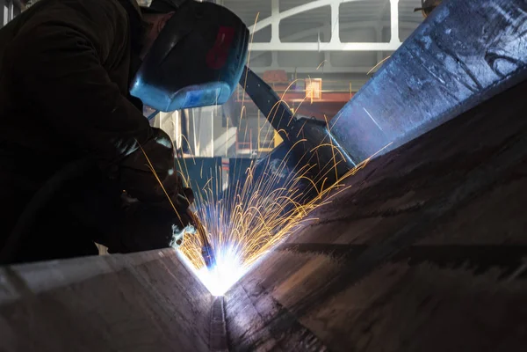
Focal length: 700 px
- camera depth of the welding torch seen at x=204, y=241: 145.9 cm.
